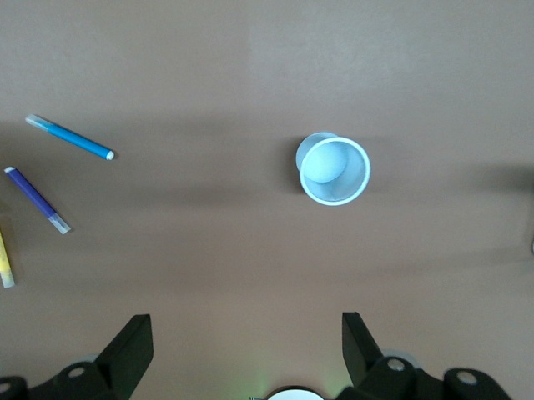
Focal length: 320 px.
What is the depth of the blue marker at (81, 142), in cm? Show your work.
Real span ≈ 14.3 cm
Opposite edges: (26, 116), (113, 157)
Span in the image = √((113 - 26)² + (157 - 116)²) = 96 px
Depth = focal length · real span / span in the image = 320 · 14.3 / 96 = 47.7 cm
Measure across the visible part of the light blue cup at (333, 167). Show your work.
Real span ≈ 9.3 cm
Opposite edges: (333, 134), (333, 205)
Span in the image = 205 - 134 = 71 px
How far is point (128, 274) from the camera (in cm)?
58.0
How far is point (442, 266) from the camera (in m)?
0.57
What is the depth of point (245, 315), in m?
0.61
